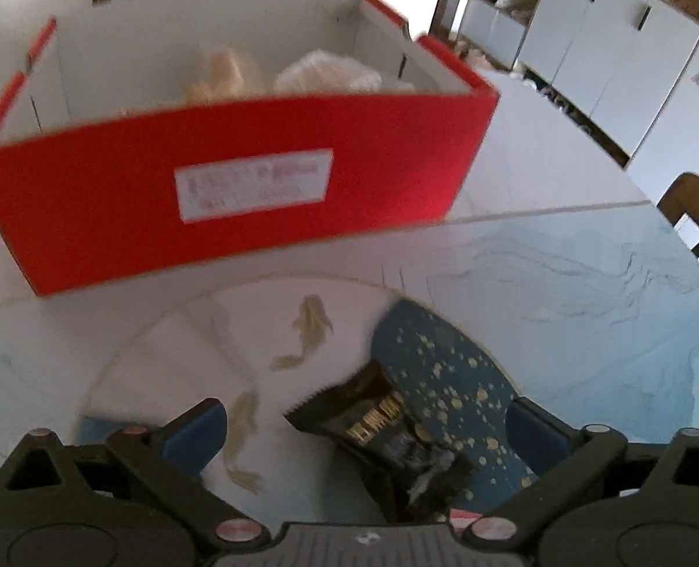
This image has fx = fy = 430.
i need the depth for the spot at pixel (240, 64)
(A) 1124 mm (B) 282 mm (C) 709 mm (D) 447 mm
B
Tell me: the spot at pixel (307, 117) or the spot at pixel (616, 318), which is nearer the camera?
(A) the spot at pixel (616, 318) (B) the spot at pixel (307, 117)
B
What depth would a depth sensor at the camera report for the spot at pixel (357, 318)?
(A) 469 mm (B) 903 mm (C) 243 mm
C
